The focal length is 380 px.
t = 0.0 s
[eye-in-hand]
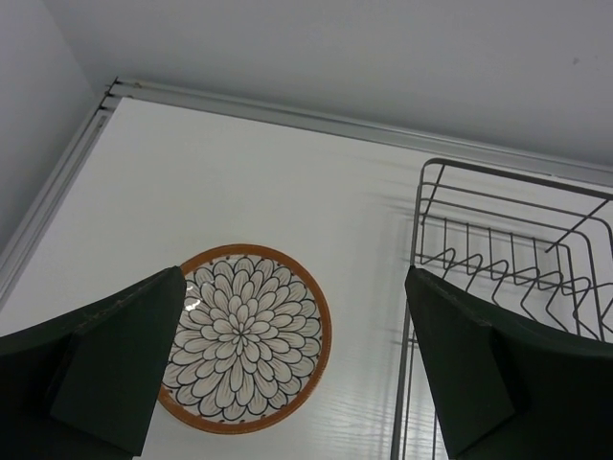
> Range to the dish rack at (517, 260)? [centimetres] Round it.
51 cm
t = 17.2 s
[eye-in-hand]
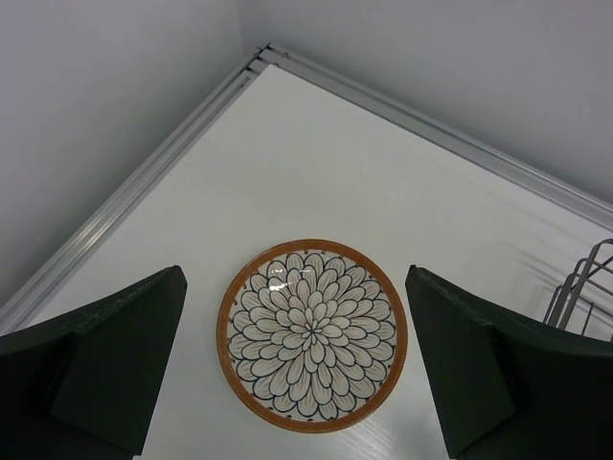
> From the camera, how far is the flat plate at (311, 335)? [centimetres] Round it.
42 cm
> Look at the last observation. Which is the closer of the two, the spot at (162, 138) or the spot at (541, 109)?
the spot at (541, 109)
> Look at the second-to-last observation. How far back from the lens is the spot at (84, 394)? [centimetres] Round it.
8 cm
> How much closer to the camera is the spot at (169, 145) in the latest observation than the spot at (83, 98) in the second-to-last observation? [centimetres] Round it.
11 cm
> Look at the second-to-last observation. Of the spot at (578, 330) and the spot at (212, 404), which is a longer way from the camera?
the spot at (578, 330)
